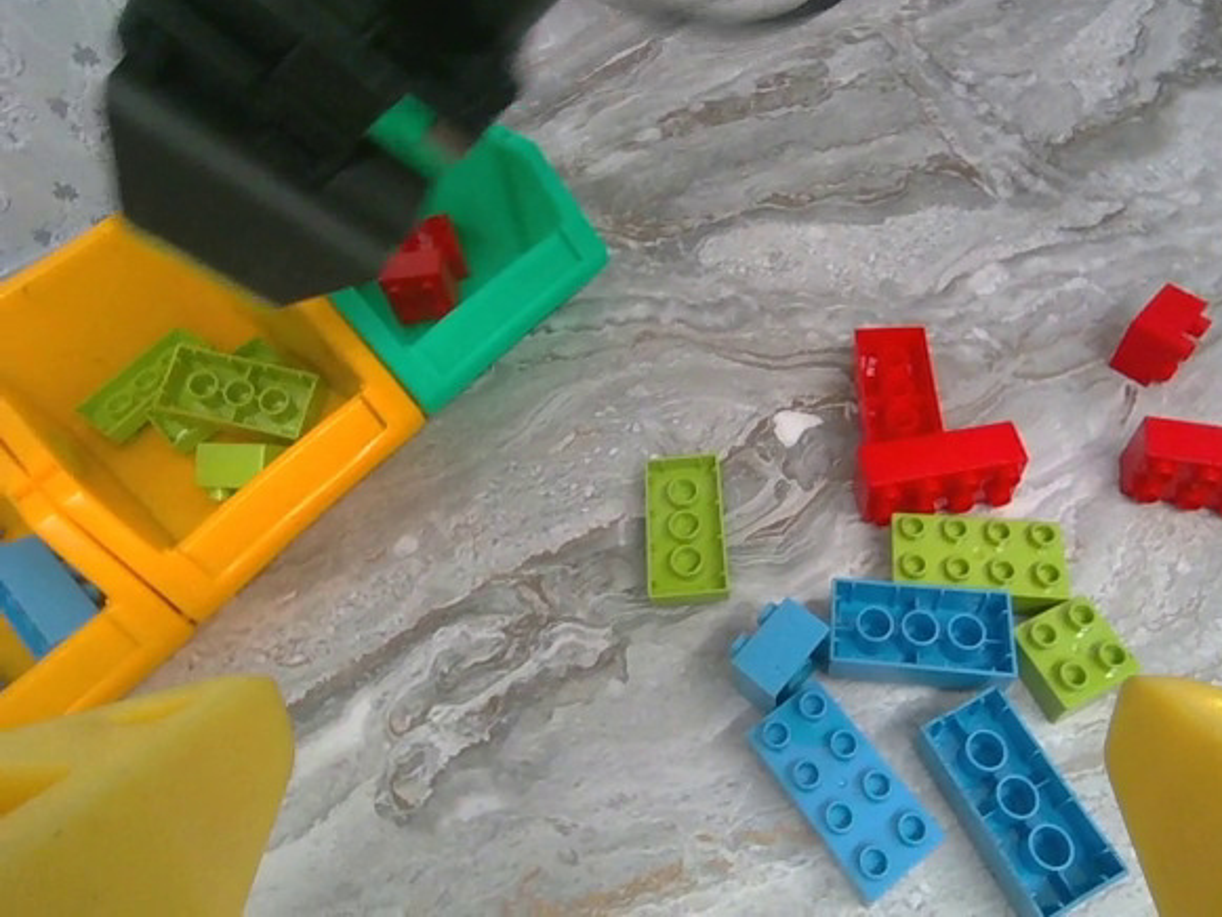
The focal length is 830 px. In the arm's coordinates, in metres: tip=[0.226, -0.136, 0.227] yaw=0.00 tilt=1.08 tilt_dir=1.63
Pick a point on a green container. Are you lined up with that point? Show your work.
Green container: pixel (535, 253)
Spot straight below the gripper: (765, 914)
Offset right in the image ≈ -0.094 m
Offset up in the image ≈ 0.266 m
Image right, in the arm's axes = (cos(yaw), sin(yaw)) = (cos(0.00), sin(0.00)) = (1.000, 0.000)
Image up, in the arm's axes = (-sin(yaw), cos(yaw)) = (0.000, 1.000)
Move = offset right × image right + offset up × image up = -0.094 × (1.000, 0.000) + 0.266 × (0.000, 1.000) = (-0.094, 0.266) m
Goal = tip + move = (0.226, -0.136) + (-0.094, 0.266) = (0.132, 0.130) m
Length of the move = √((-0.094)² + 0.266²) = 0.282 m
Lined up (within 0.02 m)? 0.282 ≥ 0.02, so no
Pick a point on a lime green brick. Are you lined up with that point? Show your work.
Lime green brick: pixel (1073, 655)
Spot straight below the gripper: (765, 914)
Offset right in the image ≈ 0.112 m
Offset up in the image ≈ 0.076 m
Image right, in the arm's axes = (cos(yaw), sin(yaw)) = (cos(0.00), sin(0.00)) = (1.000, 0.000)
Image up, in the arm's axes = (-sin(yaw), cos(yaw)) = (0.000, 1.000)
Move = offset right × image right + offset up × image up = 0.112 × (1.000, 0.000) + 0.076 × (0.000, 1.000) = (0.112, 0.076) m
Goal = tip + move = (0.226, -0.136) + (0.112, 0.076) = (0.338, -0.060) m
Length of the move = √(0.112² + 0.076²) = 0.135 m
Lined up (within 0.02 m)? 0.135 ≥ 0.02, so no
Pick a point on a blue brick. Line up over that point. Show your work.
Blue brick: pixel (1048, 859)
Spot straight below the gripper: (765, 914)
Offset right in the image ≈ 0.088 m
Offset up in the image ≈ 0.013 m
Image right, in the arm's axes = (cos(yaw), sin(yaw)) = (cos(0.00), sin(0.00)) = (1.000, 0.000)
Image up, in the arm's axes = (-sin(yaw), cos(yaw)) = (0.000, 1.000)
Move = offset right × image right + offset up × image up = 0.088 × (1.000, 0.000) + 0.013 × (0.000, 1.000) = (0.088, 0.013) m
Goal = tip + move = (0.226, -0.136) + (0.088, 0.013) = (0.314, -0.123) m
Length of the move = √(0.088² + 0.013²) = 0.089 m
Already lined up (within 0.02 m)? 0.089 ≥ 0.02, so no
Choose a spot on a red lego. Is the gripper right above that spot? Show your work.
Red lego: pixel (1193, 465)
Spot straight below the gripper: (765, 914)
Offset right in the image ≈ 0.172 m
Offset up in the image ≈ 0.145 m
Image right, in the arm's axes = (cos(yaw), sin(yaw)) = (cos(0.00), sin(0.00)) = (1.000, 0.000)
Image up, in the arm's axes = (-sin(yaw), cos(yaw)) = (0.000, 1.000)
Move = offset right × image right + offset up × image up = 0.172 × (1.000, 0.000) + 0.145 × (0.000, 1.000) = (0.172, 0.145) m
Goal = tip + move = (0.226, -0.136) + (0.172, 0.145) = (0.398, 0.009) m
Length of the move = √(0.172² + 0.145²) = 0.225 m
Lined up (within 0.02 m)? 0.225 ≥ 0.02, so no
